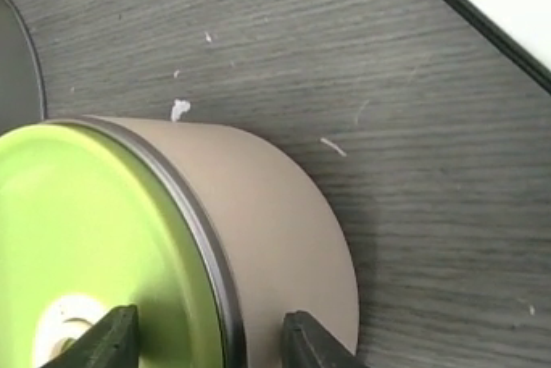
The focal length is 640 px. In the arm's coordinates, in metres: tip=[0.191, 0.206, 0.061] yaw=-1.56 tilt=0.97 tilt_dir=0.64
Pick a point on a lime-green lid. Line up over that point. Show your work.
Lime-green lid: pixel (62, 231)
Going straight down, the gripper lands at: (210, 323)
Error right in the image ≈ -0.041 m
Error up in the image ≈ 0.019 m
Image right, in the arm's axes = (cos(yaw), sin(yaw)) = (cos(-1.56), sin(-1.56)) = (0.011, -1.000)
Image up, in the arm's axes = (-sin(yaw), cos(yaw)) = (1.000, 0.011)
Move = error right * image right + error up * image up = -0.041 * (0.011, -1.000) + 0.019 * (1.000, 0.011) = (0.019, 0.041) m
Goal = tip + move = (0.191, 0.206) + (0.019, 0.041) = (0.210, 0.247) m
Distance to move = sqrt(0.019^2 + 0.041^2) = 0.045 m
Lined up before moving (within 0.02 m)? 0.045 >= 0.02, so no
